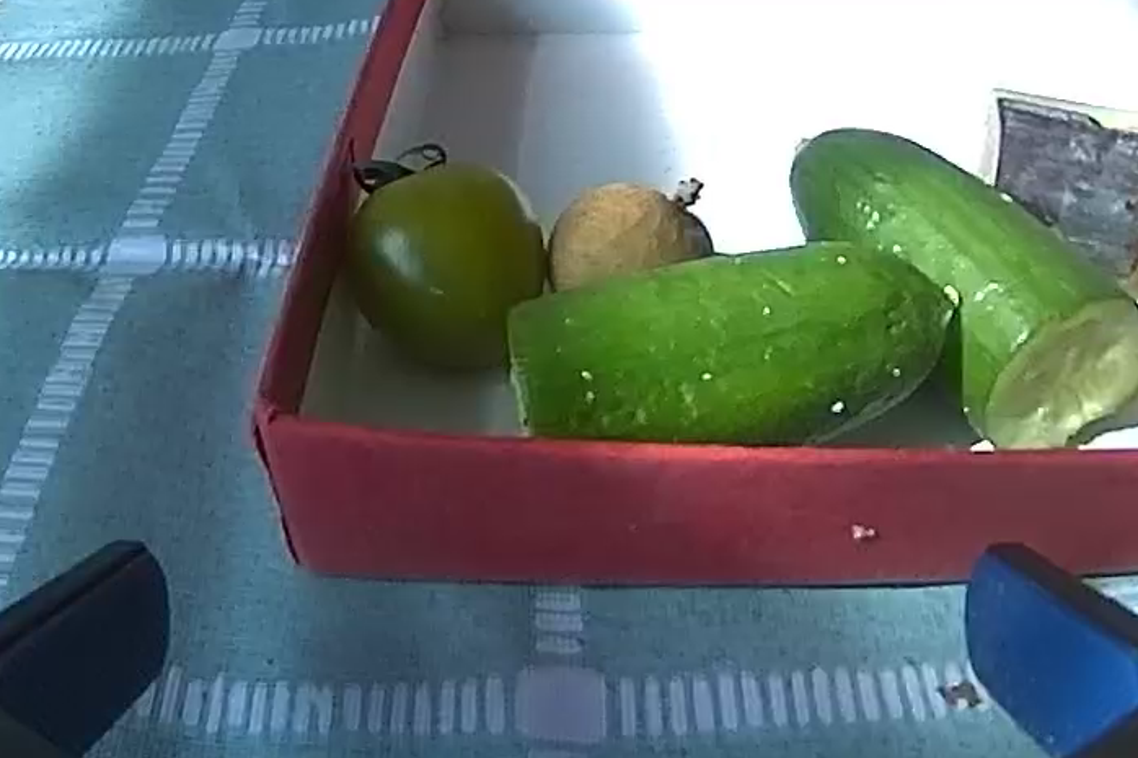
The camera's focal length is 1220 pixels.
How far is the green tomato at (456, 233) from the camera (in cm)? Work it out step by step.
Actual span ≈ 3.5 cm
Edges: (398, 349), (490, 169)
Apparent span = √((490 - 398)² + (349 - 169)²) = 202 px
Distance from the camera = focal length × actual span / apparent span = 1220 × 3.5 / 202 = 21.1 cm
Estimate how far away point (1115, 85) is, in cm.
29.5
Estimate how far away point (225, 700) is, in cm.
16.1
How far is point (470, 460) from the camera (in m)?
0.158
